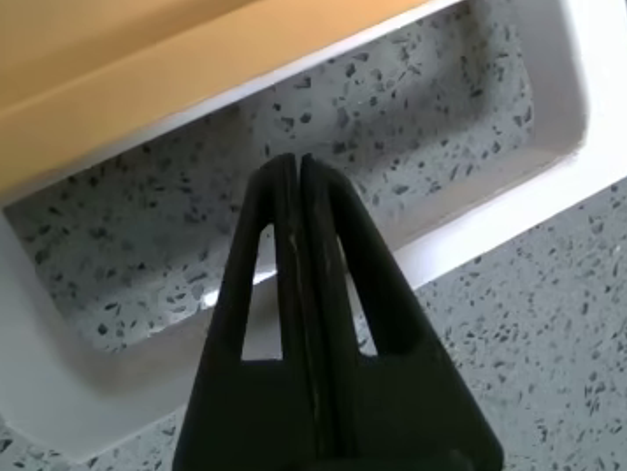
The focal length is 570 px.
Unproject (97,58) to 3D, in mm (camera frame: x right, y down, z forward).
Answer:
(-24, -20, 60)

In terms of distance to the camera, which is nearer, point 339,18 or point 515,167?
point 339,18

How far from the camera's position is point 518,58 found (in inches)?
6.52

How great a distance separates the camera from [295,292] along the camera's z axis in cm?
9.0

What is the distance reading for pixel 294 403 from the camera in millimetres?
76

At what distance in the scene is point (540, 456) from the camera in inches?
8.08

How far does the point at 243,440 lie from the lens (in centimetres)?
7.2

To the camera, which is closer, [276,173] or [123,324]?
[276,173]

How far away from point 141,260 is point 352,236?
0.06 metres

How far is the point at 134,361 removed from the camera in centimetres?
10.8

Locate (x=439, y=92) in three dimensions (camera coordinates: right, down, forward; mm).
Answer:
(34, -40, 159)

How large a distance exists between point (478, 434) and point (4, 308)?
0.249 feet

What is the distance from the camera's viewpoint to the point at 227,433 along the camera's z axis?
72mm

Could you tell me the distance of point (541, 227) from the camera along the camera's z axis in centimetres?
18.2

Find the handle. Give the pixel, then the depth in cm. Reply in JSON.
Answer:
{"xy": [50, 380], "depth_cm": 9.8}

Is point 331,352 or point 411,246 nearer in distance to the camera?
point 331,352
